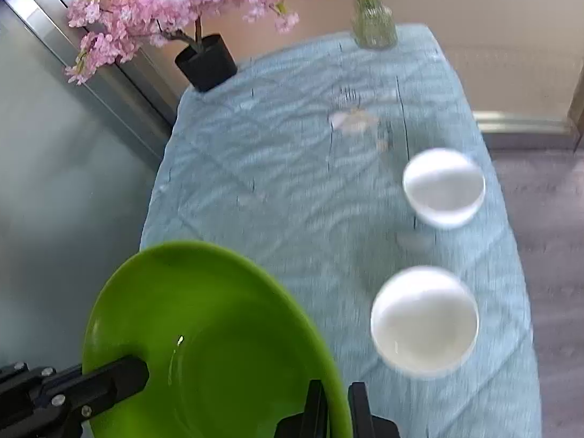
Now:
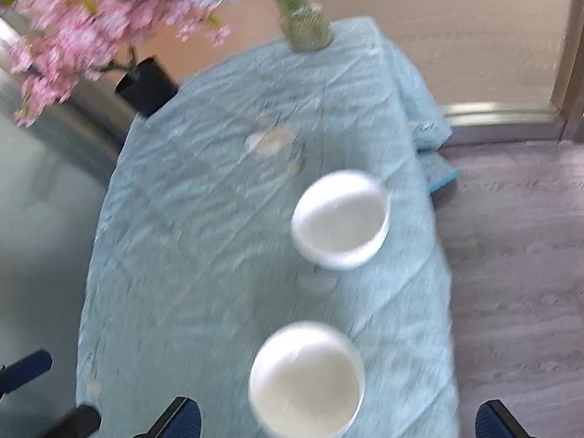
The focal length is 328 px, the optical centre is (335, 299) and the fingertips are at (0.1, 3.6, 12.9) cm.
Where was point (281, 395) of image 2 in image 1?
[399, 334]
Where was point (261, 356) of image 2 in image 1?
[382, 297]
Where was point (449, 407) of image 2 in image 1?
[532, 347]
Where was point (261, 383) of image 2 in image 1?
[382, 322]
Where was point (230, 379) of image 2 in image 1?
[331, 328]
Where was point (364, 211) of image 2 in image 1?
[463, 182]
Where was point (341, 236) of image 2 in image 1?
[444, 201]
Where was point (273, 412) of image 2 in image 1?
[391, 350]
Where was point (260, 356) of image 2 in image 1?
[380, 297]
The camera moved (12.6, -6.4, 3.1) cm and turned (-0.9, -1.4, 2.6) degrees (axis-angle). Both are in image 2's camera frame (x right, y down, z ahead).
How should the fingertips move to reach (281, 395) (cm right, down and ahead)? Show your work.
Same point in image 1: (399, 334)
Lens distortion: small
Without the rotation = (399, 334) rotated by (0.9, 1.4, -2.6) degrees = (409, 326)
Shift in x = 409 − 281 = 128 px
Pixels from centre = 409 − 335 = 74 px
Depth = (focal length × move right − pixels from centre × move ahead) ÷ shift = (328 × 12.6 − 74 × 3.1) ÷ 128 = (4132.8 − 229.4) ÷ 128 = 3903.4 ÷ 128 = 30.5 cm
Right of the camera ≈ -5.2 cm
Down from the camera ≈ 9.2 cm
From the fingertips = (right, down, depth) − fingertips = (-5.2, 9.2, 30.5) − (0.1, 3.6, 12.9) = (-5.3, 5.6, 17.6) cm
Between the fingers? no
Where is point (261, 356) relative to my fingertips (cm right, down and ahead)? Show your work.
Same point in image 1: (382, 297)
Lens distortion: small
Without the rotation = (382, 297) rotated by (0.9, 1.4, -2.6) degrees = (390, 290)
Shift in x = 390 − 261 = 129 px
Pixels from centre = 390 − 335 = 55 px
Depth = (focal length × move right − pixels from centre × move ahead) ÷ shift = (328 × 12.6 − 55 × 3.1) ÷ 129 = (4132.8 − 170.5) ÷ 129 = 3962.3 ÷ 129 = 30.7 cm
Right of the camera ≈ -7.1 cm
Down from the camera ≈ 5.5 cm
From the fingertips = (right, down, depth) − fingertips = (-7.1, 5.5, 30.7) − (0.1, 3.6, 12.9) = (-7.2, 1.9, 17.8) cm
Between the fingers? no
